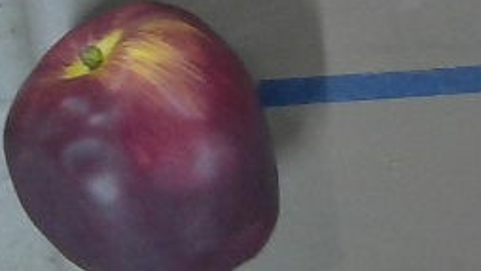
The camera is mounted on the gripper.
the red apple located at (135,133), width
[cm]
8.2 centimetres
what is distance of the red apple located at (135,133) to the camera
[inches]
9.2 inches
